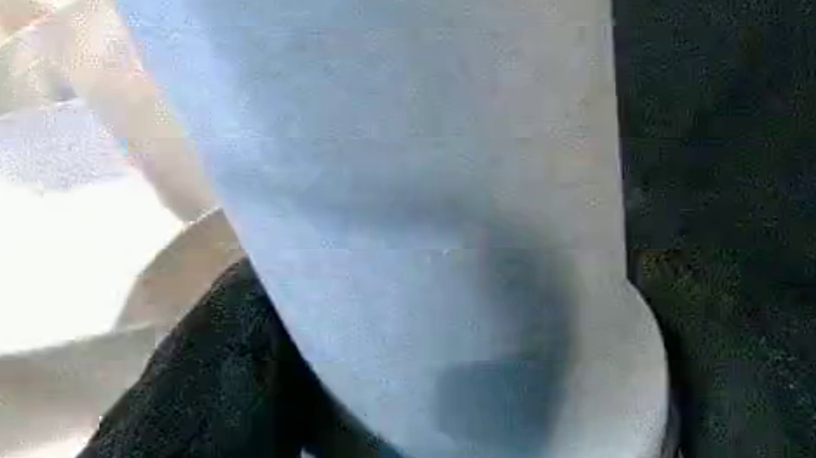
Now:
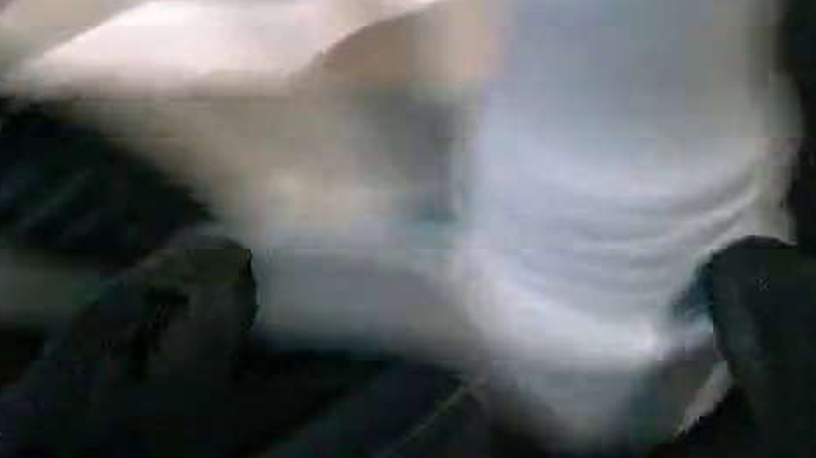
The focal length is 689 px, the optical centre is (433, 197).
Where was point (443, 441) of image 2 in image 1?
out of view
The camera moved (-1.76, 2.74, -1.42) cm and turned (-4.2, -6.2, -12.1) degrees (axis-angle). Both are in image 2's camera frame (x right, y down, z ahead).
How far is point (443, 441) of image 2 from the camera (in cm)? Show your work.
In image 1: out of view, so can't triangulate
Estimated depth ≈ 13.6 cm
